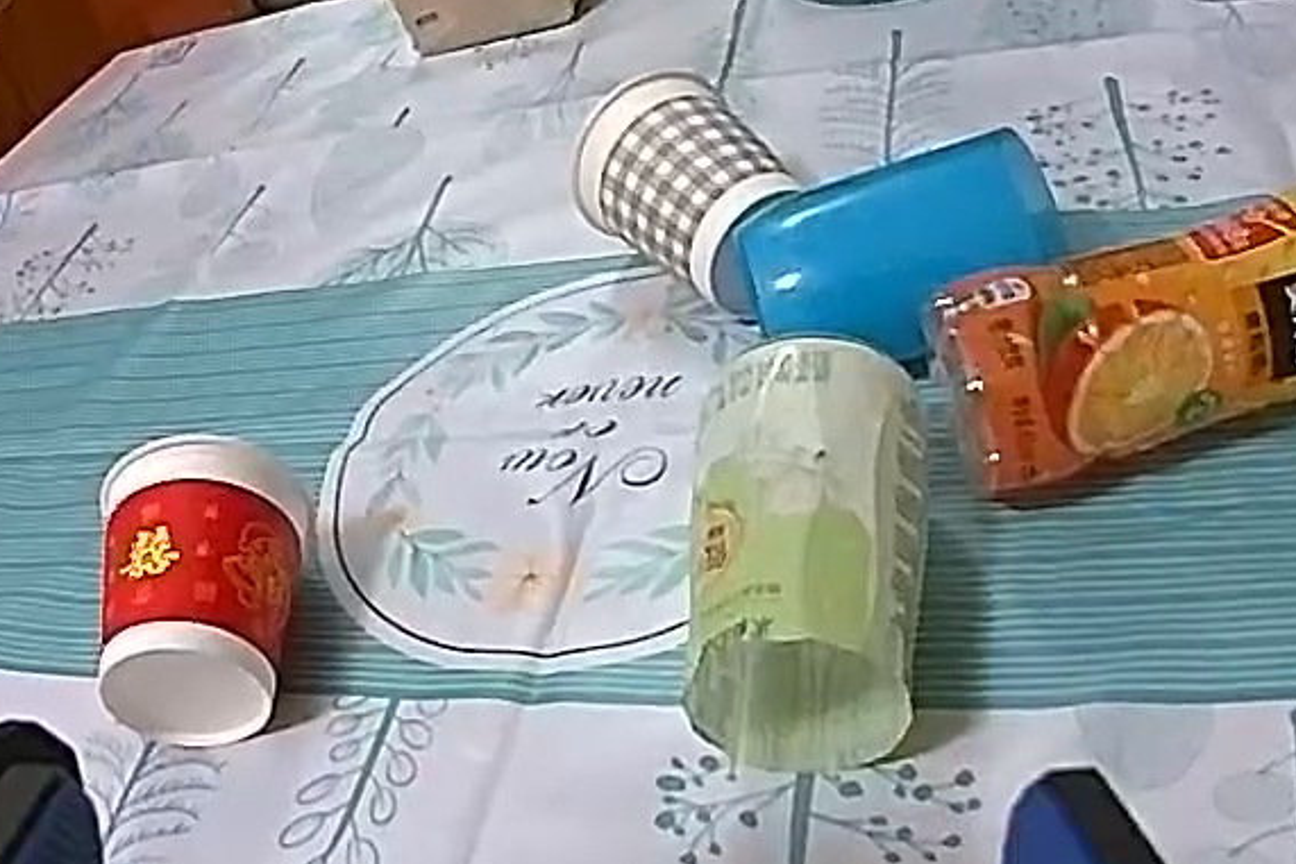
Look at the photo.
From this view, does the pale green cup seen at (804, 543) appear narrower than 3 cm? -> Nope
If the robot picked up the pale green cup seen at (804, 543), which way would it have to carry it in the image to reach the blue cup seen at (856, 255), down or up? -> Up
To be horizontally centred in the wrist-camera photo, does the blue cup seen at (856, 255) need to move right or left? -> Left
